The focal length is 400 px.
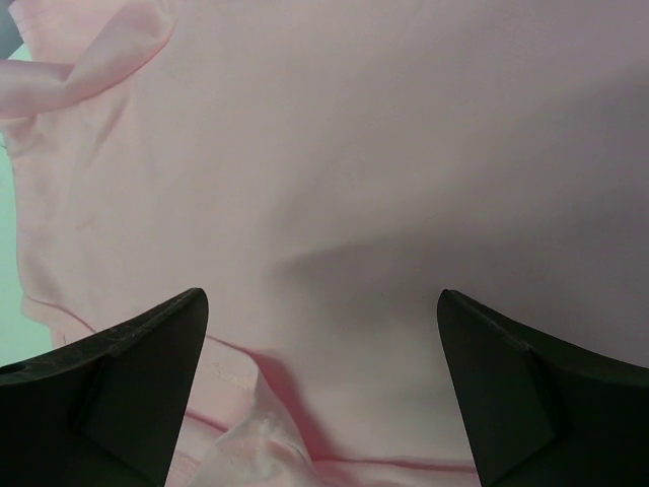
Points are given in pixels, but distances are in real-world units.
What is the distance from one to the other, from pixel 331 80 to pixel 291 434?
0.159 meters

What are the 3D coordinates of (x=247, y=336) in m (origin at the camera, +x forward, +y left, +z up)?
(0.198, 0.037, -0.047)

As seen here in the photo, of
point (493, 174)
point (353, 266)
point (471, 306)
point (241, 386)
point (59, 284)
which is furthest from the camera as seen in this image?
point (59, 284)

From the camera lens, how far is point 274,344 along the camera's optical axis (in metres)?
0.191

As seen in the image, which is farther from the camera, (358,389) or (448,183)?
(358,389)

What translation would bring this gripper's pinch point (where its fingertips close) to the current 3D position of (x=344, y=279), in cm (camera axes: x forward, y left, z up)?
(2.2, -1.2, 0.3)

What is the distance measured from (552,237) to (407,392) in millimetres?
82

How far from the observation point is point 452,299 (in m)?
0.130

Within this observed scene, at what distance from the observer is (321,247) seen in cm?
17.4

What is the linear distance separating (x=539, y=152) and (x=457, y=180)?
28 millimetres

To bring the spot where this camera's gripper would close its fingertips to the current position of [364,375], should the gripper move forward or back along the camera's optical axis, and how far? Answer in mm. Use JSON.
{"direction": "forward", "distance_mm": 22}

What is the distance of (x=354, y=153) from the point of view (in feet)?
0.534

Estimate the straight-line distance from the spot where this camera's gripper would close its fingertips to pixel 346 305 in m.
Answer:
0.027

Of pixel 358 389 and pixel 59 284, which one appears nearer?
pixel 358 389

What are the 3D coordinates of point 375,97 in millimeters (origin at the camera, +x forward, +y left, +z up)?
(156, -21, 57)

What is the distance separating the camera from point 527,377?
0.081 m

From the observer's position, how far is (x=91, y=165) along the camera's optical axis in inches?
9.31

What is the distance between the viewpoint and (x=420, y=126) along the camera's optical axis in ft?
0.492

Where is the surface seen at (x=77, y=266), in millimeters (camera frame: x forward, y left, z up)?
(252, 156, -15)

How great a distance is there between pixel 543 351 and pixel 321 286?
104 millimetres

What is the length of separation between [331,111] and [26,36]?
0.224 m

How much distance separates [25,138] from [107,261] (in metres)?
0.110

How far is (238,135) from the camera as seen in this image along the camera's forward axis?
0.187 m

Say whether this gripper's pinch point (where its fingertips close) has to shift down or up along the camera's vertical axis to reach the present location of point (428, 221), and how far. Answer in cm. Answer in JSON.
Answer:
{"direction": "up", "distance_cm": 2.7}

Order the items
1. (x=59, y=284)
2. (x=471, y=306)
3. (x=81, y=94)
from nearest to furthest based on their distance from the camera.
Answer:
1. (x=471, y=306)
2. (x=81, y=94)
3. (x=59, y=284)

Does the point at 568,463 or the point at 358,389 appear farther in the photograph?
the point at 358,389

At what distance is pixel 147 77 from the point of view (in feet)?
0.687
